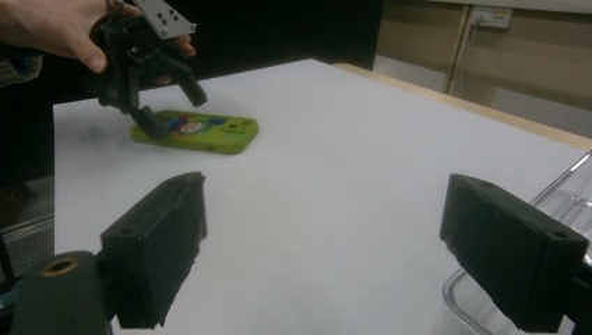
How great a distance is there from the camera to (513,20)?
53.57 inches

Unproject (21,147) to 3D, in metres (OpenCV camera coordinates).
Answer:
(-0.899, -0.067, 0.987)

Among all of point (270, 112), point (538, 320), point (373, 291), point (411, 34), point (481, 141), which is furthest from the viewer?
point (411, 34)

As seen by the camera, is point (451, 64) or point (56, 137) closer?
point (56, 137)

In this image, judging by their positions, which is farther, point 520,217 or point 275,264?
point 275,264

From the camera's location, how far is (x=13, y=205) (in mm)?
1185

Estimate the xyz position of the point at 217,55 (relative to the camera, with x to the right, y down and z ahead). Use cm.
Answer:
(-27.3, -39.0, 104.8)

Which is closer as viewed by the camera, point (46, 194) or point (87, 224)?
point (87, 224)

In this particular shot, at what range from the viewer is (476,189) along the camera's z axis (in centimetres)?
8.3

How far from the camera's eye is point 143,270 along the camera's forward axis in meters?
0.062

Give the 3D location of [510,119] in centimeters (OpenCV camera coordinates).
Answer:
(32.7, -7.4, 45.9)

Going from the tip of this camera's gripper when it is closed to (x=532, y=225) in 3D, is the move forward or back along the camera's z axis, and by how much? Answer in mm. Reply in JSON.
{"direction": "back", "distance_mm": 46}

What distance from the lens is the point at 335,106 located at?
461 millimetres

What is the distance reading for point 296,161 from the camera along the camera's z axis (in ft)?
1.093

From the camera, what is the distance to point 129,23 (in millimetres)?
306

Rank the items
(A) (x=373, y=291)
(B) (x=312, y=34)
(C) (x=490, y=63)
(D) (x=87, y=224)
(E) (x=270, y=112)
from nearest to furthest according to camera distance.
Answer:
(A) (x=373, y=291) → (D) (x=87, y=224) → (E) (x=270, y=112) → (B) (x=312, y=34) → (C) (x=490, y=63)

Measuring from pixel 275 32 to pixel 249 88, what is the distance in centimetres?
72.5

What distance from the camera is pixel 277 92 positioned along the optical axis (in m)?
0.510

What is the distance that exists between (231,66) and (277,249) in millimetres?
994

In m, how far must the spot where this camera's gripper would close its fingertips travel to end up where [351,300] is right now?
0.114

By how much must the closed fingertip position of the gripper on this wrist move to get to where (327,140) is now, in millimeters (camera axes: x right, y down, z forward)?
(30, -40, 259)

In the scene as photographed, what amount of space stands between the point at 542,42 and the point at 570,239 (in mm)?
1707

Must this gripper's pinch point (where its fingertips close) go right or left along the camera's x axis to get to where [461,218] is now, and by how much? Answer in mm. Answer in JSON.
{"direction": "right", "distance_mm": 39}

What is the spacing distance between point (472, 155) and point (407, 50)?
1.730 metres

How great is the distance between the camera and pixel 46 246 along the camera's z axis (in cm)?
107.8

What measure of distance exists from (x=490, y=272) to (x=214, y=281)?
6.75 inches

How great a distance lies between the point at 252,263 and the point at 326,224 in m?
0.069
